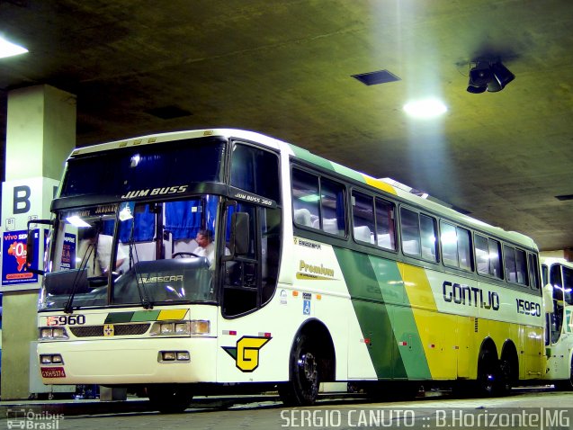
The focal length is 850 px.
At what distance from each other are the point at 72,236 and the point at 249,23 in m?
4.59

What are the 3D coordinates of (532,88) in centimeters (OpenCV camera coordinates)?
(466, -239, 1612)

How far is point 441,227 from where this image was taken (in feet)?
50.7

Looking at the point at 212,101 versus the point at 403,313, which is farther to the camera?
the point at 212,101

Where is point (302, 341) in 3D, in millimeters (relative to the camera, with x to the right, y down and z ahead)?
(206, 1606, 10844)

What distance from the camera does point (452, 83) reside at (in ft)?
52.3

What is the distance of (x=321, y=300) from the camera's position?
11265mm

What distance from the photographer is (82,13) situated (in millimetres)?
12486

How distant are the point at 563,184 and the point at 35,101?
15.7 metres

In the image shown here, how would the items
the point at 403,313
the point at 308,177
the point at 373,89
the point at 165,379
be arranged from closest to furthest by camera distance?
the point at 165,379 < the point at 308,177 < the point at 403,313 < the point at 373,89

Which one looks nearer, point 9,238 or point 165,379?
point 165,379

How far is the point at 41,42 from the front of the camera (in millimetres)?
13713

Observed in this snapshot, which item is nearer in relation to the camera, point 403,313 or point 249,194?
point 249,194

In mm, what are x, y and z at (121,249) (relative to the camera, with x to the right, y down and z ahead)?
(-1905, 401, 9876)

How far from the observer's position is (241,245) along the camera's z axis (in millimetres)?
9508

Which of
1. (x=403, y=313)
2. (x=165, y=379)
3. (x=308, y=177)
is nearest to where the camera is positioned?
(x=165, y=379)

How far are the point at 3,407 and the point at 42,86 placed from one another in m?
6.32

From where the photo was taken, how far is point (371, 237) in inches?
504

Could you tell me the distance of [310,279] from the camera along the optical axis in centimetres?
1102

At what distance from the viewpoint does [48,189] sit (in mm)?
15354

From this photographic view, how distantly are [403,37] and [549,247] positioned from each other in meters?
27.1

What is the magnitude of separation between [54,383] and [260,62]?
6.86 m

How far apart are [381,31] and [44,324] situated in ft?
22.4
